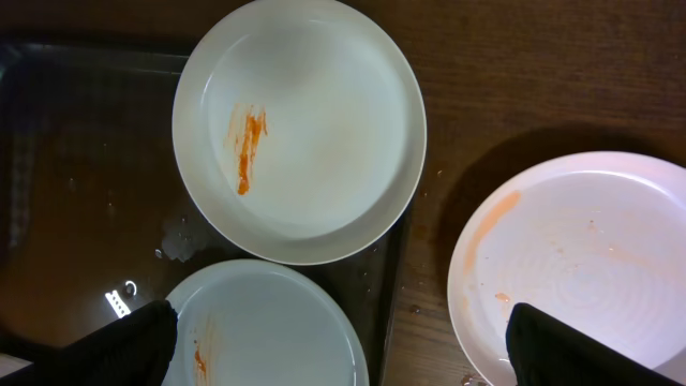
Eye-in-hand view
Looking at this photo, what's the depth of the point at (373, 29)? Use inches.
Roughly 8.8 inches from the viewpoint.
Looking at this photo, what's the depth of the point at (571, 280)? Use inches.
Roughly 9.5 inches from the viewpoint.
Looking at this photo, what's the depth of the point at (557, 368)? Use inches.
Roughly 2.9 inches from the viewpoint.
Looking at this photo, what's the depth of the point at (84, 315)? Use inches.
Roughly 12.9 inches from the viewpoint.
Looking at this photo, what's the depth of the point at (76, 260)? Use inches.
Roughly 12.8 inches from the viewpoint.
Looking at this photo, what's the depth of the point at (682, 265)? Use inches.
Roughly 8.9 inches from the viewpoint.
